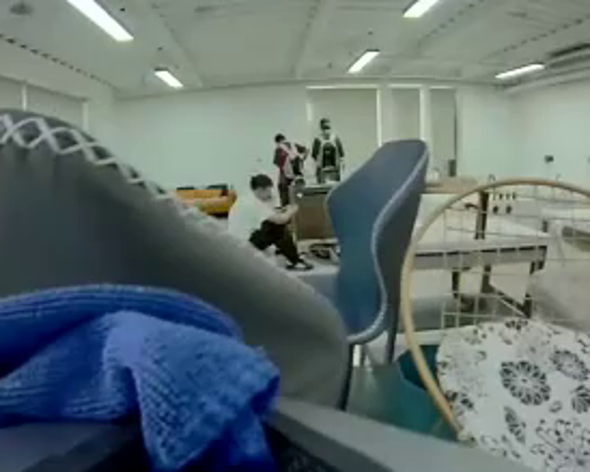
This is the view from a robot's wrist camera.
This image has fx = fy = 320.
Input: Is the bunched cloth @ column 104, row 369 or the spot at column 453, row 298 the nearer one?
Output: Of the spot at column 453, row 298 and the bunched cloth @ column 104, row 369, the one nearer the lens is the bunched cloth @ column 104, row 369.
Input: Which is further off, the spot at column 468, row 408 or the spot at column 166, row 5?
Output: Between the spot at column 468, row 408 and the spot at column 166, row 5, the more distant from the lens is the spot at column 166, row 5.
Input: Next: the spot at column 61, row 70 or the spot at column 397, row 261, which is closer to the camera?
Output: Between the spot at column 61, row 70 and the spot at column 397, row 261, the one that comes first in depth is the spot at column 397, row 261.
Input: Work out how far the spot at column 166, row 5 is from the bunched cloth @ column 104, row 369.
Output: The straight-line distance between the spot at column 166, row 5 and the bunched cloth @ column 104, row 369 is 394.6 cm.
Input: Could you estimate how much farther the spot at column 91, row 33 is from the camera than the spot at column 507, row 322?
Output: The difference in camera distance, the spot at column 91, row 33 minus the spot at column 507, row 322, is 249.6 cm.
Input: The spot at column 397, row 261 is how far from the spot at column 453, row 298?
Output: The distance of the spot at column 453, row 298 from the spot at column 397, row 261 is about 101.9 cm.
Input: What's the distance between the spot at column 468, row 408 and the spot at column 91, row 33?
Output: A straight line from the spot at column 468, row 408 to the spot at column 91, row 33 would be 463.1 cm long.
